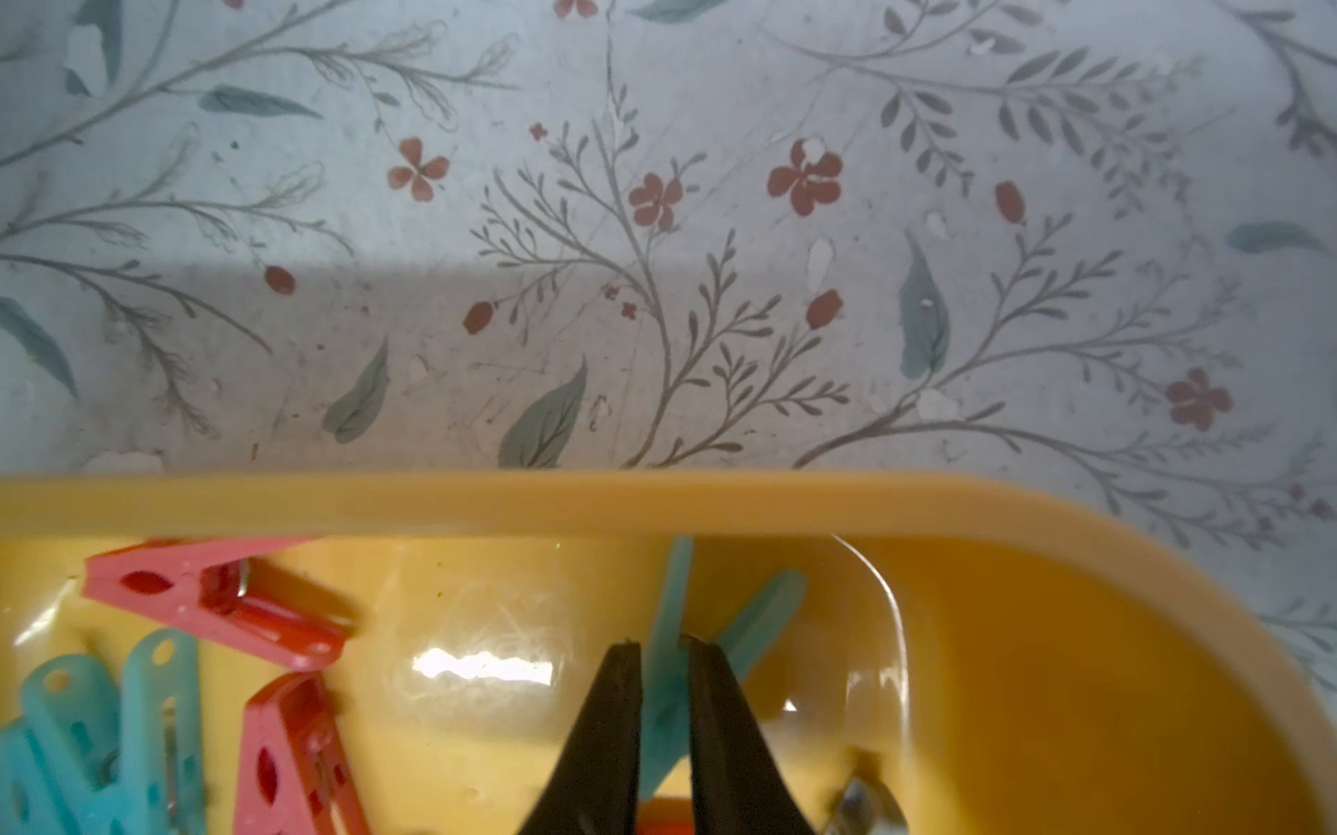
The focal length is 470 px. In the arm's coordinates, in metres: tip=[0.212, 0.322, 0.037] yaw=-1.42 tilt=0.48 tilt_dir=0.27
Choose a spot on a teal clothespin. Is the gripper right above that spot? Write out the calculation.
Teal clothespin: at (670, 579)
Spot straight below the gripper: (669, 645)
Offset right in the picture ≈ 0.000 m
Offset up in the picture ≈ 0.013 m
Picture right, in the arm's axes = (cos(yaw), sin(yaw)) = (cos(-1.42), sin(-1.42)) = (0.150, -0.989)
Picture up, in the arm's axes = (-sin(yaw), cos(yaw)) = (0.989, 0.150)
Move = offset right * picture right + offset up * picture up = 0.000 * (0.150, -0.989) + 0.013 * (0.989, 0.150) = (0.013, 0.002) m
Goal = tip + move = (0.212, 0.322) + (0.013, 0.002) = (0.225, 0.324) m
Length of the move = sqrt(0.013^2 + 0.002^2) = 0.013 m
Lined up (within 0.02 m)? 0.013 < 0.02, so yes
